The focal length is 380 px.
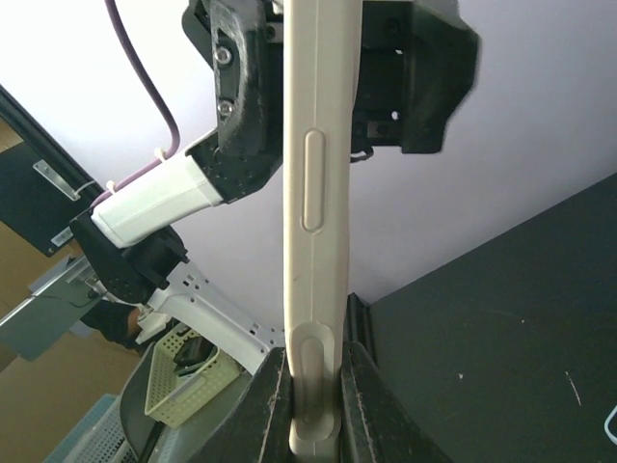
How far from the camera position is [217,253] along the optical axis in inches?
32.54

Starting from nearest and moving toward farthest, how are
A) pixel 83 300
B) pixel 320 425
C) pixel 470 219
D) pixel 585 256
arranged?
pixel 320 425
pixel 585 256
pixel 470 219
pixel 83 300

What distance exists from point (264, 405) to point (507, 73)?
27.75 inches

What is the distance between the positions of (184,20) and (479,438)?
0.50m

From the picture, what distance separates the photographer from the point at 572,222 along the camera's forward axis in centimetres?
59.6

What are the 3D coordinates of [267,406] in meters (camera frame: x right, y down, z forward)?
(-0.006, 0.030, 0.065)

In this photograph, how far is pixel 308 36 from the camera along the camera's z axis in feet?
0.22

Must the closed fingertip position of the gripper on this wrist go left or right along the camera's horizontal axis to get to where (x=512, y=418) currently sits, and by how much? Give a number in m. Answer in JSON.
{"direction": "right", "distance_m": 0.232}

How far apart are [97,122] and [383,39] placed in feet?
2.29

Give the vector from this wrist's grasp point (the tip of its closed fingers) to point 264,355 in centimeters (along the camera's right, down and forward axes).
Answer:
(-5.3, 12.1, 38.0)

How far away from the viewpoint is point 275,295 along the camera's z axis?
2.834 ft

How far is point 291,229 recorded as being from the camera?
0.247 feet

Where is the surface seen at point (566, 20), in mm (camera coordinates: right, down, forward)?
(405, -328, 578)

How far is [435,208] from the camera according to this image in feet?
2.33

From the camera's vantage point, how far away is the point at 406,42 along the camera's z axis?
0.566 ft

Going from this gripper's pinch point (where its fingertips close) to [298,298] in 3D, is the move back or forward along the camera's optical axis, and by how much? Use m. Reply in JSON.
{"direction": "back", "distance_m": 0.018}

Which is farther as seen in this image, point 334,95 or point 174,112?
point 174,112

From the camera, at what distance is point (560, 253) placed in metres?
0.56

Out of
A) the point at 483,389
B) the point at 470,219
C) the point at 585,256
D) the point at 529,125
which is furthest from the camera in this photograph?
the point at 470,219

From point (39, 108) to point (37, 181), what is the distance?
0.576 feet

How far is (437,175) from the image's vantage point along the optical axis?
2.254ft

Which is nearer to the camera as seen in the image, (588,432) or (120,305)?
(588,432)

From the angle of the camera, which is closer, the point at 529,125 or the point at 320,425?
the point at 320,425

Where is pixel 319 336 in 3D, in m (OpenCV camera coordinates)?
(0.003, 0.022, 0.079)

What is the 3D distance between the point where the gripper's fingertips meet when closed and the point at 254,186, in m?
0.22

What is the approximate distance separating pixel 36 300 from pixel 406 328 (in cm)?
79.2

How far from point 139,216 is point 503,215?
24.54 inches
